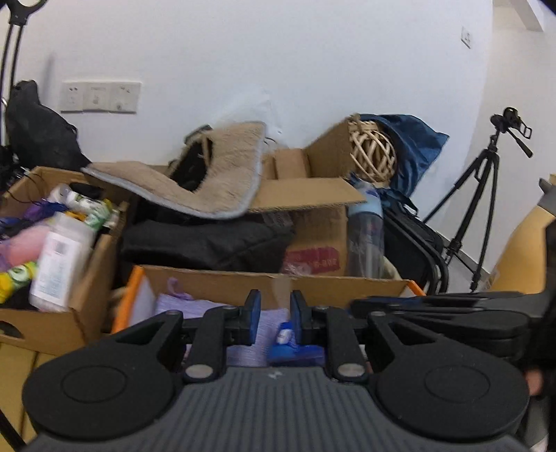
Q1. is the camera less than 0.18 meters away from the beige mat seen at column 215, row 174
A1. no

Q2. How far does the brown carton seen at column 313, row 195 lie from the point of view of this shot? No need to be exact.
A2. 0.36 meters

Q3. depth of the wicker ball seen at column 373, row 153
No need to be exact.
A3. 0.67 meters

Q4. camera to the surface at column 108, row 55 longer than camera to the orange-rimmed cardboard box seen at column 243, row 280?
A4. yes

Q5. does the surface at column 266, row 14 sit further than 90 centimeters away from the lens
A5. no

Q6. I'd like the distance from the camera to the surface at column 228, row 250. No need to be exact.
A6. 0.27 meters

